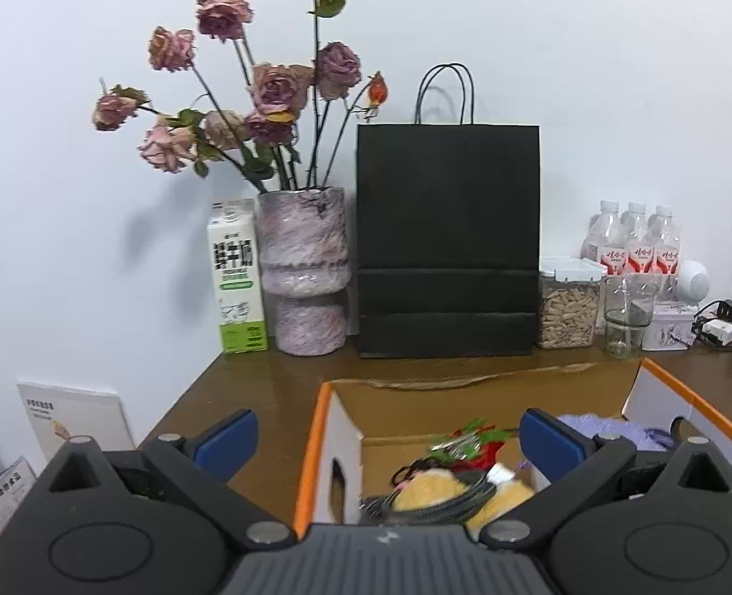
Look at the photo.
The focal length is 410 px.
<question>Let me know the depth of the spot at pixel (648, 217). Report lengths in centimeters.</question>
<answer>Roughly 60.0 cm.</answer>
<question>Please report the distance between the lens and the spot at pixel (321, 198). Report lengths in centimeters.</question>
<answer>The spot at pixel (321, 198) sits about 53.5 cm away.</answer>
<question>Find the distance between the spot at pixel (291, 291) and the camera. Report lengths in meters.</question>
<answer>I'd estimate 0.559 m.</answer>
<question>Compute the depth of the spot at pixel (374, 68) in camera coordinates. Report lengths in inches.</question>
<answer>The depth is 23.0 in.</answer>
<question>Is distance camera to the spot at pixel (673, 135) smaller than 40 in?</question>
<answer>Yes.</answer>
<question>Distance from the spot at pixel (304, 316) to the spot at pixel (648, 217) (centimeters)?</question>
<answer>Approximately 61.6 cm.</answer>
